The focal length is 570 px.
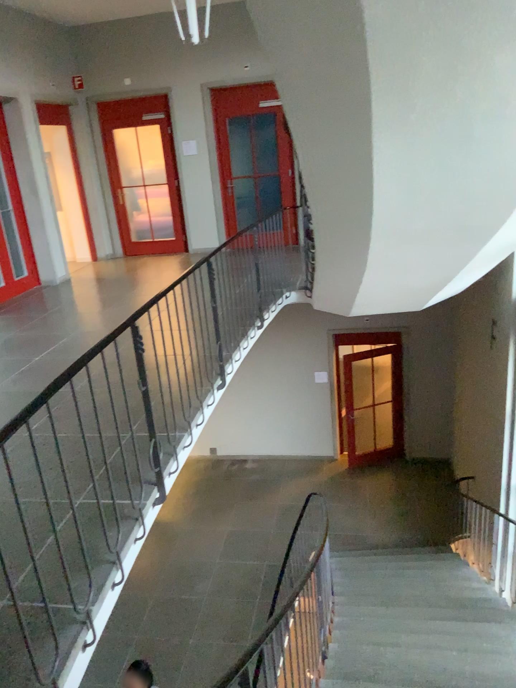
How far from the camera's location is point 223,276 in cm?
436

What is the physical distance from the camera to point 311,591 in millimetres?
3076

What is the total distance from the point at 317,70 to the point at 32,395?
3227 mm

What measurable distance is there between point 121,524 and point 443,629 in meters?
3.15

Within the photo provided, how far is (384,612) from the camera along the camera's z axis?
4.83 metres

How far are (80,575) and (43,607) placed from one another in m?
0.20

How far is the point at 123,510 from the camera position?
283 cm

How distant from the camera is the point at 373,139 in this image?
2395 millimetres

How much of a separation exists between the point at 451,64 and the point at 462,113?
1.02 feet

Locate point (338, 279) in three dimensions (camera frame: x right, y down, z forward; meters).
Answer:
(0.68, -0.48, 4.78)

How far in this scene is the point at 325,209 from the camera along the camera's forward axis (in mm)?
3385

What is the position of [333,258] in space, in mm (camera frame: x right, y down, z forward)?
(574, -589, 4289)

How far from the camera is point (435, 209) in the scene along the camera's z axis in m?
3.10

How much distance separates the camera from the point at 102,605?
2.28 metres

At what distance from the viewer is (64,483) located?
1.89 metres

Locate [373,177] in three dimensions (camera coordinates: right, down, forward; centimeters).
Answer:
(56, -76, 274)

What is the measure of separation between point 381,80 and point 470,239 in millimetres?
1872
